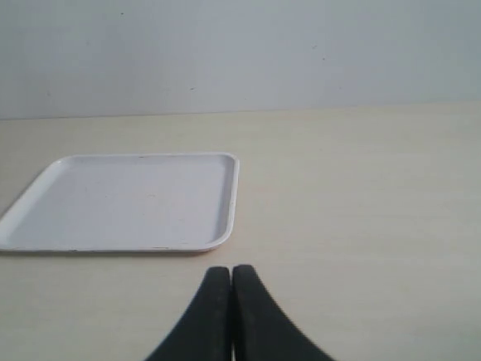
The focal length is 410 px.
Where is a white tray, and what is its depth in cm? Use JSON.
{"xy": [167, 202], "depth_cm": 47.3}
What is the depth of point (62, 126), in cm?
68.2
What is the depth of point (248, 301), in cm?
9.3
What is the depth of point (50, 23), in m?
0.62
